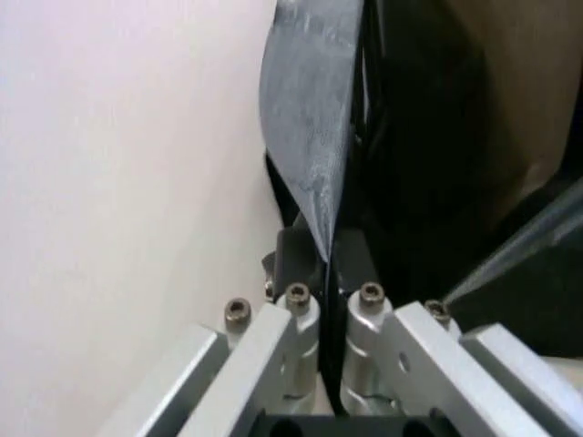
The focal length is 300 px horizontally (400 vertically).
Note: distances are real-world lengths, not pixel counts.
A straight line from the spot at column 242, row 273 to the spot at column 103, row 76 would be 16.3 centimeters long.
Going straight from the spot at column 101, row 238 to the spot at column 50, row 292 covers 4.2 centimeters.
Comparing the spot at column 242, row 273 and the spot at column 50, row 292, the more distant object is the spot at column 242, row 273.
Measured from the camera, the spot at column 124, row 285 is 23.2 centimeters away.
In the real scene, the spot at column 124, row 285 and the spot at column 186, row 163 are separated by 8.8 centimeters, point to point.
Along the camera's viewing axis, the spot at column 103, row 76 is 21.4 centimeters out.
